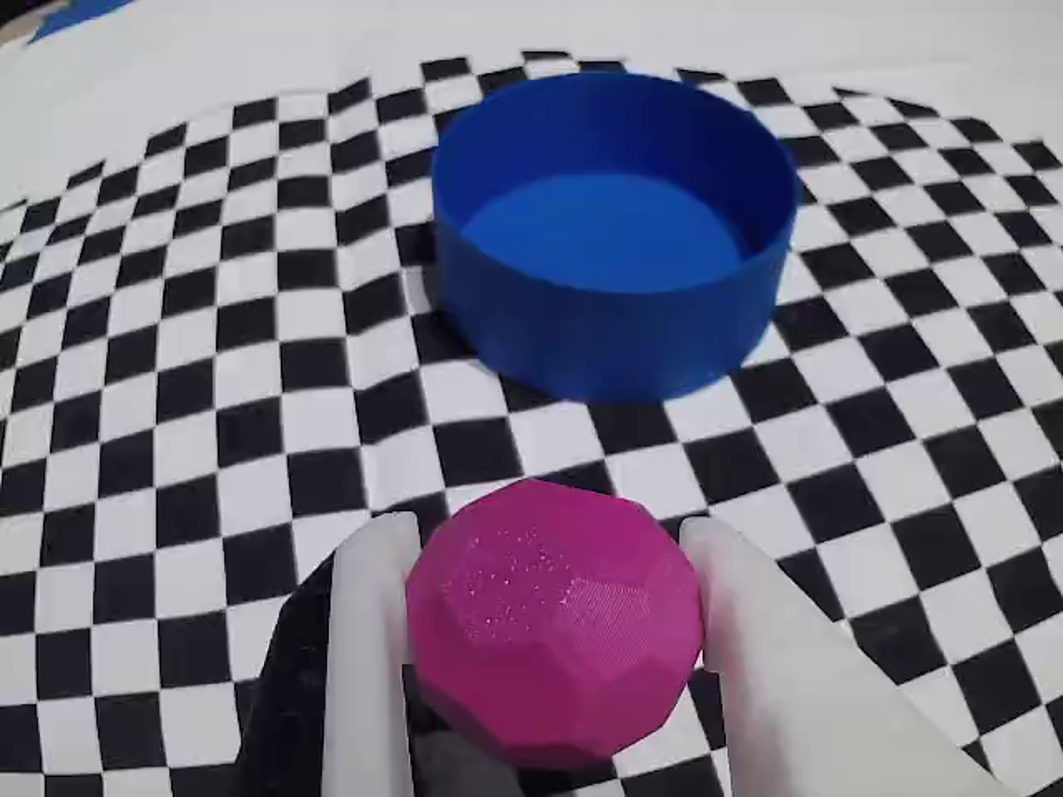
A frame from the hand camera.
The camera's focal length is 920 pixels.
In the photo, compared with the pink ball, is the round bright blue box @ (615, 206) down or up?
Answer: up
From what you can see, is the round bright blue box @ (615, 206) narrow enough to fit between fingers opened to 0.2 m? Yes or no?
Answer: yes
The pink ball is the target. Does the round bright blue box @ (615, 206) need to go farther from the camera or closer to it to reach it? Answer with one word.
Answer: closer
